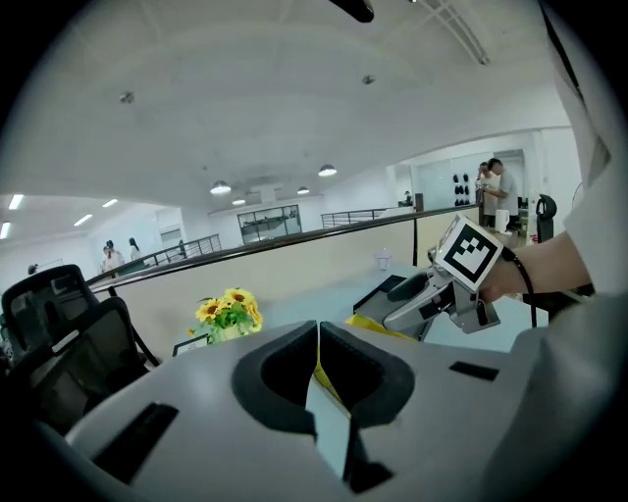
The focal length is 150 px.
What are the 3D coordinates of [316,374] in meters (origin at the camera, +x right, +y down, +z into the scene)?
(0.002, 0.303, 0.291)

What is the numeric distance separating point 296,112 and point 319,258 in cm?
339.8

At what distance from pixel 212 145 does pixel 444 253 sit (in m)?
4.432

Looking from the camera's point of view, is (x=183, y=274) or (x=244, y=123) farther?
(x=244, y=123)

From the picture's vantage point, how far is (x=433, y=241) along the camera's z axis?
103.2 centimetres

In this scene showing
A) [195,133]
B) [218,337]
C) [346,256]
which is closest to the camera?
[218,337]

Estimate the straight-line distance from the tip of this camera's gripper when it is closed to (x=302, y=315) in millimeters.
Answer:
473

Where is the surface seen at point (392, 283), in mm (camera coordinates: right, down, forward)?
(283, 134, 506)

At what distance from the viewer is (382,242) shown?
83.0 cm

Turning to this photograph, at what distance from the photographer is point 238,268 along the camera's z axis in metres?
0.585

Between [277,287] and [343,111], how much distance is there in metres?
3.707

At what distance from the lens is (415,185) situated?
168.27 inches

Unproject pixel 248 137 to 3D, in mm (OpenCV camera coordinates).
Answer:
(-1604, -2652, 2883)

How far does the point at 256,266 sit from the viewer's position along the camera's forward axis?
24.05 inches

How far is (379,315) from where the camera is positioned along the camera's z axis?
0.387 meters

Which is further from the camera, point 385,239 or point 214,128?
point 214,128

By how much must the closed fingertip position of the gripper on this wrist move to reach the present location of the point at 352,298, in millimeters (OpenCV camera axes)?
(148, 160, 484)

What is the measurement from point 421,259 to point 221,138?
14.058 ft

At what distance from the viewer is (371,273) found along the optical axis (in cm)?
79.3

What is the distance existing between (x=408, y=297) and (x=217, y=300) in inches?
20.57

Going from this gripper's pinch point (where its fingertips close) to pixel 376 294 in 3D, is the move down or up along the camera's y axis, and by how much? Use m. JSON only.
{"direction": "down", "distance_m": 0.108}

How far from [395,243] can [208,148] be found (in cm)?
436.6

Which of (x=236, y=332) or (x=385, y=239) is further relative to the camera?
(x=385, y=239)

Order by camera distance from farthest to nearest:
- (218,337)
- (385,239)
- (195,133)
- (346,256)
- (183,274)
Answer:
(195,133) → (385,239) → (346,256) → (183,274) → (218,337)

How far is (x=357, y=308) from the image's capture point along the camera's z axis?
1.395 ft

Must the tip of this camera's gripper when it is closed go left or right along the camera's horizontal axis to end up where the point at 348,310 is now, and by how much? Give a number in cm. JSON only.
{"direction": "right", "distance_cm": 11.6}

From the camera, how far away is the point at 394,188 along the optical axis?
4.053 meters
